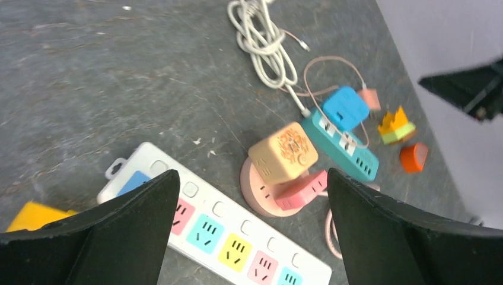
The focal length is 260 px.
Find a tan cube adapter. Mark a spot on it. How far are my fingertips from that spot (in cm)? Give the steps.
Where the fingertips would meet: pixel (252, 175), depth ~ 14.9 cm
Tan cube adapter: pixel (283, 151), depth ~ 29.3 cm
Forward = object depth - fingertip depth = 29.3 - 14.9 = 14.4 cm
Right of the fingertips ~ 3.4 cm
Down from the fingertips ~ -0.9 cm
Straight-line distance = sqrt(forward**2 + right**2 + down**2) = sqrt(14.4**2 + 3.4**2 + (-0.9)**2) = 14.8 cm
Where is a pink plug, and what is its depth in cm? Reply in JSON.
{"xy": [302, 190], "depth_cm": 29.4}
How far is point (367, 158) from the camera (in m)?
0.45
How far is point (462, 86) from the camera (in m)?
0.34
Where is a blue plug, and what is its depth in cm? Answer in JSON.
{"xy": [345, 108], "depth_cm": 40.7}
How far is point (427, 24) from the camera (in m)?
0.64
